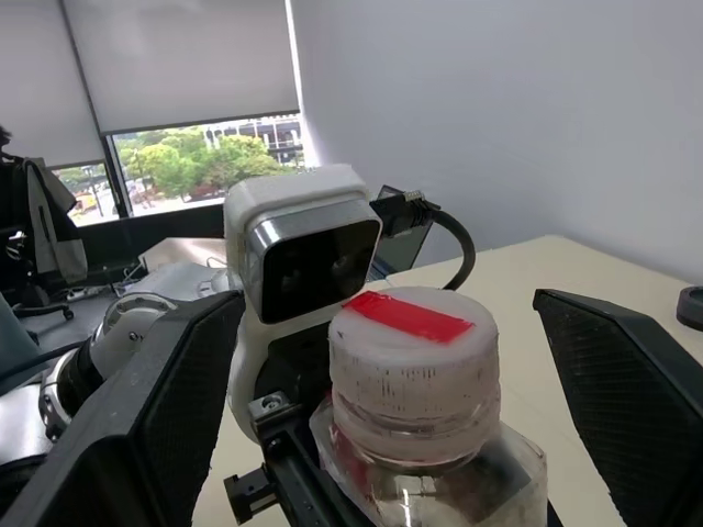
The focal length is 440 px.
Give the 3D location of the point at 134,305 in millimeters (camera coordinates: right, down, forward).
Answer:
(-103, 21, 212)

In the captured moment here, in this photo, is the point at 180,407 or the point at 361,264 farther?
the point at 361,264

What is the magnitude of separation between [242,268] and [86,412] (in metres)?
0.07

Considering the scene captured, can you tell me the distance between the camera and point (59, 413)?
0.25 m

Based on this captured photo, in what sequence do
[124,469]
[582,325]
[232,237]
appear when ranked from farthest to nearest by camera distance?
[232,237] → [582,325] → [124,469]

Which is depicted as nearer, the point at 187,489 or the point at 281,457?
the point at 187,489

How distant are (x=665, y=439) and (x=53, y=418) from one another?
291 millimetres

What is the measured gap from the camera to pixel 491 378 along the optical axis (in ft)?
0.28

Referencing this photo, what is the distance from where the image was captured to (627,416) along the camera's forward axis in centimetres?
7.1

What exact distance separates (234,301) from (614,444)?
0.08 metres

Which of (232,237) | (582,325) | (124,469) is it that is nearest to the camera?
(124,469)

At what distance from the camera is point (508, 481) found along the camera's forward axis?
86mm

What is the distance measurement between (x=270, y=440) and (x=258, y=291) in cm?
4.1

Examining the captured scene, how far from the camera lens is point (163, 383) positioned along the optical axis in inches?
2.54

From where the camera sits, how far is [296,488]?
10.3 centimetres

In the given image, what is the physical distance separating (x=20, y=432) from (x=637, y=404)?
30.1 cm

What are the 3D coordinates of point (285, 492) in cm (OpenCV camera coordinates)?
(-1.5, 5.5, 10.4)

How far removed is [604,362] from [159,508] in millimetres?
77

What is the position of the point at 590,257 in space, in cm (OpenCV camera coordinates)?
(39.9, -0.9, 70.8)

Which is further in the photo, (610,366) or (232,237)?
(232,237)

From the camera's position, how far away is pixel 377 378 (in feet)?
0.25

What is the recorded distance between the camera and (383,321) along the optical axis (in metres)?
0.09

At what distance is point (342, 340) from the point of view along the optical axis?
87 mm
